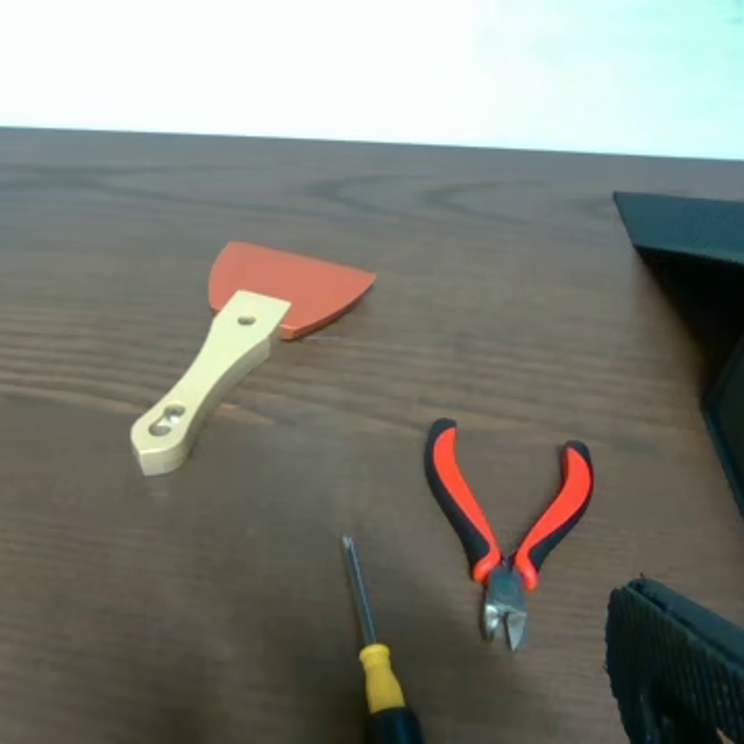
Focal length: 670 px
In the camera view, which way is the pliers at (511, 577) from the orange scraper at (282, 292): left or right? Right
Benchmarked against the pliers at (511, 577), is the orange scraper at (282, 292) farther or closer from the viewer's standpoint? Farther
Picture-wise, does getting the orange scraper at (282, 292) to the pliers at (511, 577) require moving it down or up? Down
